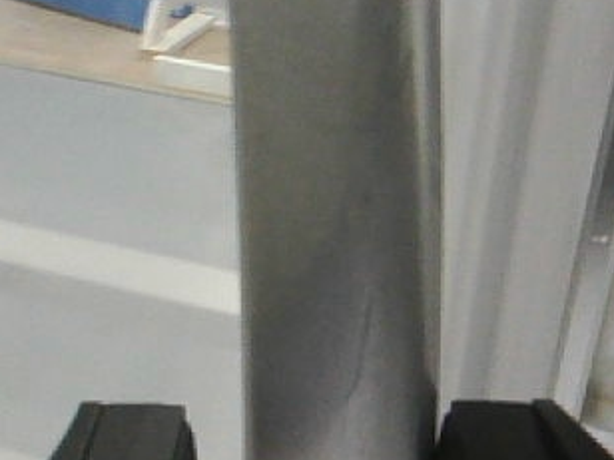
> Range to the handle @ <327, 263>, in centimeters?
approx. 10.0 cm
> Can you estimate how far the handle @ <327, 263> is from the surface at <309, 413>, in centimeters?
approx. 1.8 cm
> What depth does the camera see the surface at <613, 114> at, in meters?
approx. 0.209 m
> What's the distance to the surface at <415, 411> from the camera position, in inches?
approx. 4.2 in
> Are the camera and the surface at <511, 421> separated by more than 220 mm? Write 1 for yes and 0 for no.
0
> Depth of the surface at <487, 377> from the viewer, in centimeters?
approx. 26.9 cm
